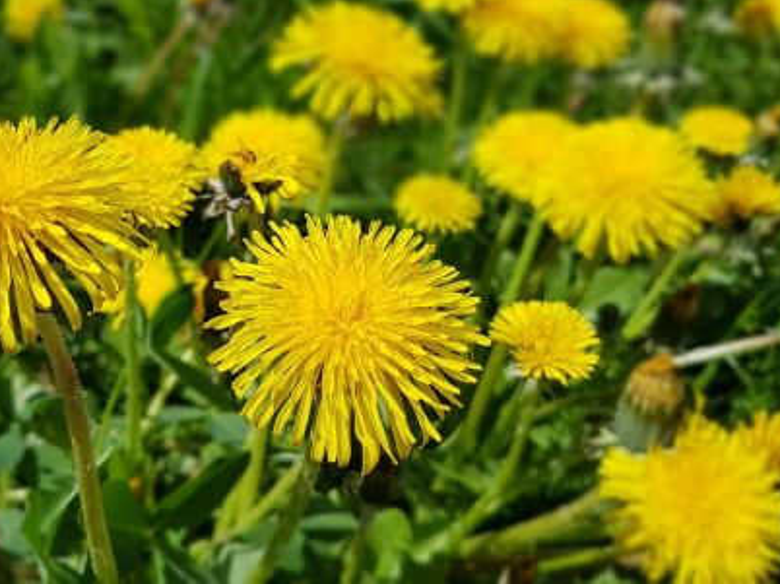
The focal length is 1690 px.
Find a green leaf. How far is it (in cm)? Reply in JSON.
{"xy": [200, 493], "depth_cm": 28.5}
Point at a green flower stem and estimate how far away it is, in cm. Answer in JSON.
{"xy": [652, 299], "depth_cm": 32.9}
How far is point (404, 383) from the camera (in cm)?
22.7
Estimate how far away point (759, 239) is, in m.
0.344
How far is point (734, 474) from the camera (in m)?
0.281
